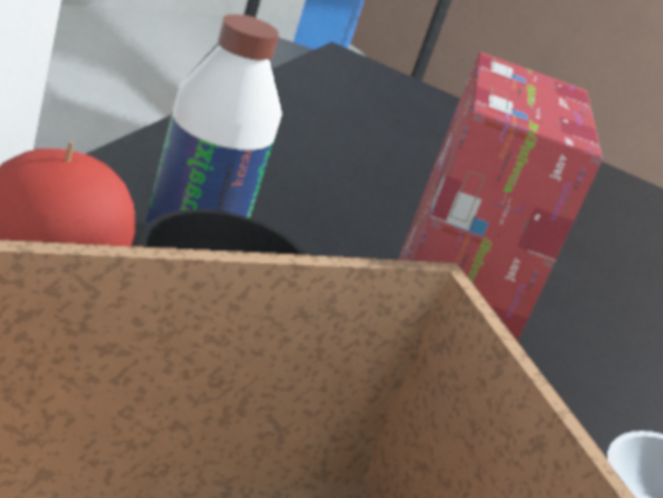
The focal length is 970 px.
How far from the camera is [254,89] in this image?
505 mm

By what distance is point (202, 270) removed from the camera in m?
0.350

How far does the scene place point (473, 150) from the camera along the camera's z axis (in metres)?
0.402

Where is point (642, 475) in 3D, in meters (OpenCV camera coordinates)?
(0.163, 0.118, 0.502)

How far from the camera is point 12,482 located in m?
0.376

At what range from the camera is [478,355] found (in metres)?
0.373

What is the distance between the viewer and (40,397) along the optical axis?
357 millimetres

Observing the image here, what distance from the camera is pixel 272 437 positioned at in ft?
1.352

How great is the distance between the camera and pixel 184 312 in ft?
1.173

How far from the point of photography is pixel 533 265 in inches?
16.59
